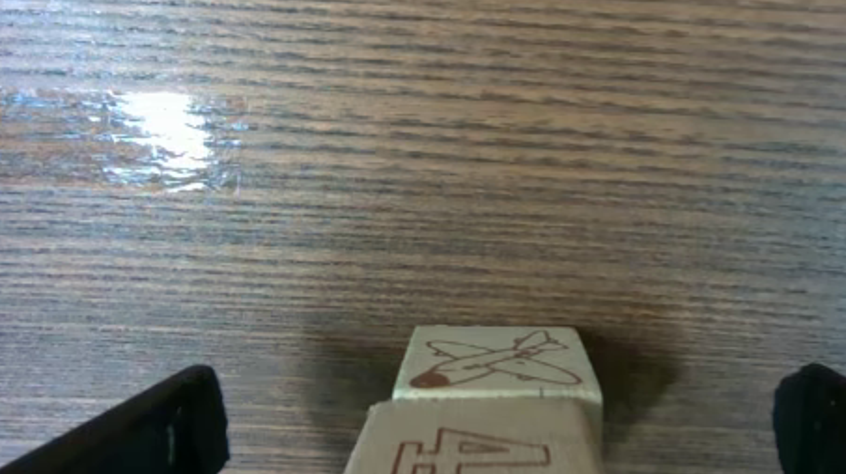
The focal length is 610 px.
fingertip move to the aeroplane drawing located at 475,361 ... Left 0.5cm, up 0.2cm, forward 0.6cm.
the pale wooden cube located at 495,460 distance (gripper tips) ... 2.1cm.
